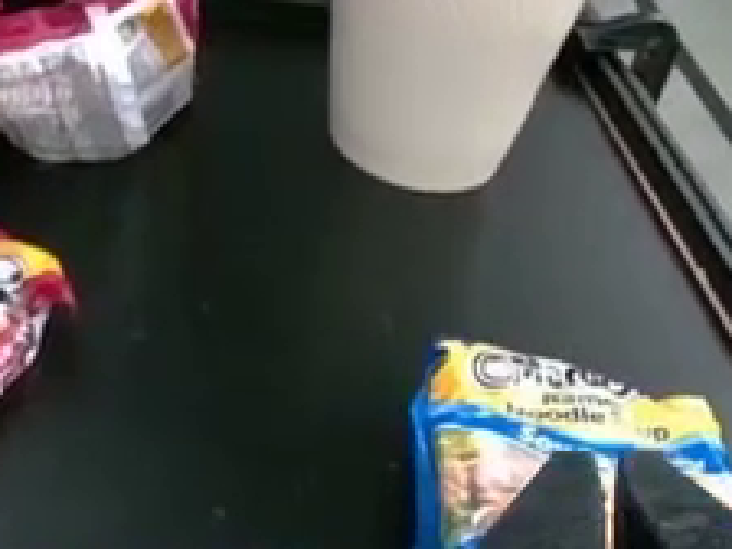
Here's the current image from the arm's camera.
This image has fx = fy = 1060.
Point (553, 397) is how far from the camera? Answer: 0.412 meters
Point (227, 66) is how far from the camera? Answer: 0.607 meters
Point (704, 540) is how far from the camera? Answer: 0.080 meters
Point (165, 439) is how far from the camera? Answer: 0.400 meters
